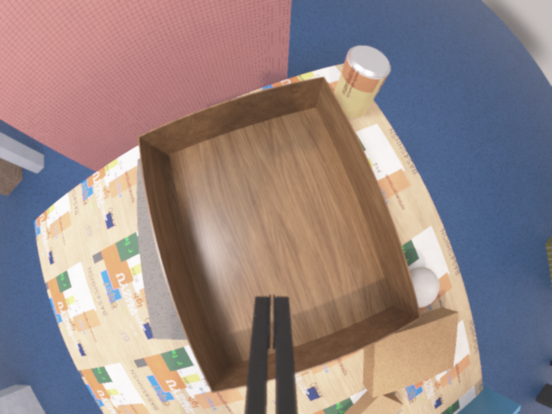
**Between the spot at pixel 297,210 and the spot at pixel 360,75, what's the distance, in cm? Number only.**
21.6

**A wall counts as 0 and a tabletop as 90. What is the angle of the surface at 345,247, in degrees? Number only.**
90

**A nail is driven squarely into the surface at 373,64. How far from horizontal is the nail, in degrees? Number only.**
90

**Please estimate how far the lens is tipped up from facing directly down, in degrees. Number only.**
11

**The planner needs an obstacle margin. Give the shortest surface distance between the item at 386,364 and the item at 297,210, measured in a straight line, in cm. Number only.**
1.3

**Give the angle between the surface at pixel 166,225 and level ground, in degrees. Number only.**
90

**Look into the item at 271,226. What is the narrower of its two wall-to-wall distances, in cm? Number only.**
27.9

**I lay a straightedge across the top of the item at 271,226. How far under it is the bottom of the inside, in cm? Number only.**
8.1

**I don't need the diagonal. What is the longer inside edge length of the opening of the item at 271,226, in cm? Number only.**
35.5

